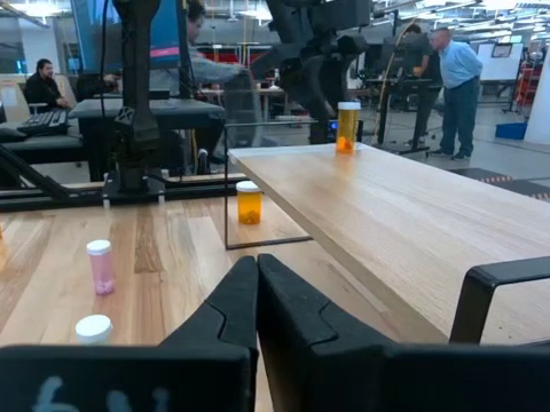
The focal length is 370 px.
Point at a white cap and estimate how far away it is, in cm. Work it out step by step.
Location: (94, 326)
Endpoints: (76, 329), (111, 329)
Size in the image = 111 - 76 = 35 px
Real size: about 2.6 cm
Depth = focal length * real size / size in the image = 370 * 2.6 / 35 = 27.5 cm
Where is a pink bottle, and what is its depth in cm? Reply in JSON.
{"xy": [99, 246], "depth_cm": 42.2}
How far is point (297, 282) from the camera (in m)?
0.085
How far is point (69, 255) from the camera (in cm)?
53.5
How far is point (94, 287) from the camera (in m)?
0.452
